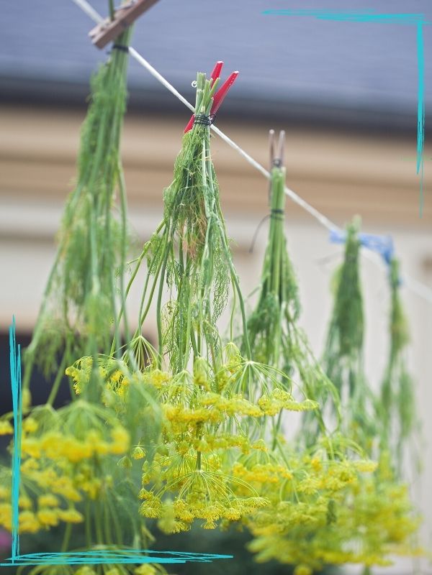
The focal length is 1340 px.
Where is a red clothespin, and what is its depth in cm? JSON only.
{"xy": [218, 93], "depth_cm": 136.4}
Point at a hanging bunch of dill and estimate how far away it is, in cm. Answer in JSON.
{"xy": [198, 353], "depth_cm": 130.4}
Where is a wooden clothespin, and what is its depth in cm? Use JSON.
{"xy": [278, 151], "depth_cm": 166.0}
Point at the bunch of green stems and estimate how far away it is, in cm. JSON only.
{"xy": [87, 238], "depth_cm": 119.9}
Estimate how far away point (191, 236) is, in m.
1.336
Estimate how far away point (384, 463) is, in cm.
195.7
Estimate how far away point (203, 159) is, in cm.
132.7
